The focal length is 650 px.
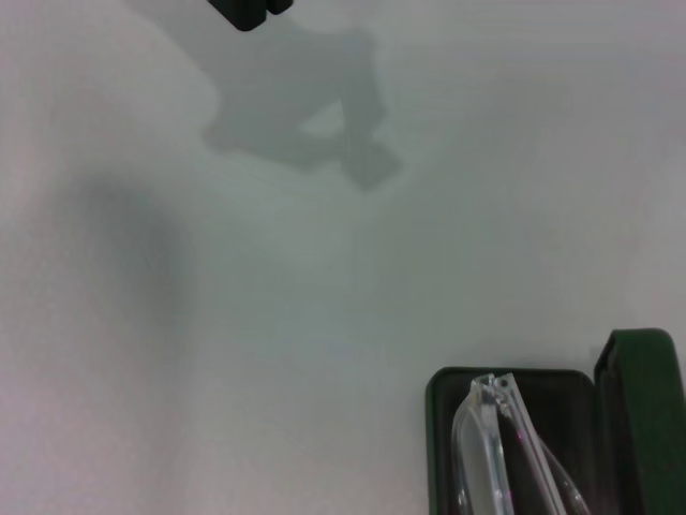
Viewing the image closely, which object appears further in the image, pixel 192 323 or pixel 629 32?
pixel 629 32

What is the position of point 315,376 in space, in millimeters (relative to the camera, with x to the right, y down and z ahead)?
(-14, 47, 265)

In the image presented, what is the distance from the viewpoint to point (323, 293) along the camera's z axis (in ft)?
0.912

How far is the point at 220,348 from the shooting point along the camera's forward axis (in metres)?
0.266

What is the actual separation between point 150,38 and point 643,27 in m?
0.253

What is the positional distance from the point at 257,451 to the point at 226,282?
0.232 ft

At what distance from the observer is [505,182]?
0.304m

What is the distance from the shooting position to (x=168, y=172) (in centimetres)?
29.4

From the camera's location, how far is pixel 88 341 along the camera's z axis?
0.263 metres

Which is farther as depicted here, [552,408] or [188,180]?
[188,180]

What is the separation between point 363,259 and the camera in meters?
0.285

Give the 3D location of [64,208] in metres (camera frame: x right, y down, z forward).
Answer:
(-0.124, -0.022, 0.284)

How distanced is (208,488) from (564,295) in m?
0.167

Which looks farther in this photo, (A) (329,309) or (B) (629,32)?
(B) (629,32)

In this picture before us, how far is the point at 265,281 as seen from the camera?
0.913 feet

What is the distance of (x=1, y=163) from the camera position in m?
0.290

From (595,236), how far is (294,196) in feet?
0.451

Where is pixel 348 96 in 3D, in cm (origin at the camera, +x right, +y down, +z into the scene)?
(-0.1, -8.0, 31.7)

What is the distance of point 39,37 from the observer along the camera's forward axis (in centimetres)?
31.6

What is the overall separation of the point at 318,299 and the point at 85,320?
0.312 ft

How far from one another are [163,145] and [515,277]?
17.0 centimetres
